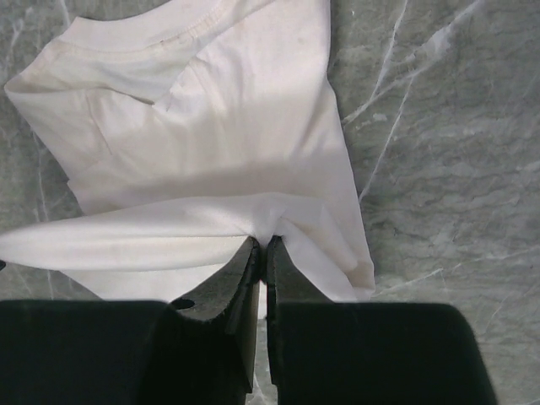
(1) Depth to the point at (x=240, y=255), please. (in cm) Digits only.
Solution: 11.4
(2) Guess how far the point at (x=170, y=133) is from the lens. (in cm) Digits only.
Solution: 26.2
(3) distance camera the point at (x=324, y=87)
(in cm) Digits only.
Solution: 22.1
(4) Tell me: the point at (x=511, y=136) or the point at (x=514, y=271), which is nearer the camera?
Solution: point at (x=511, y=136)
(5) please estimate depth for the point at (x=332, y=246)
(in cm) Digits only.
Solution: 22.2
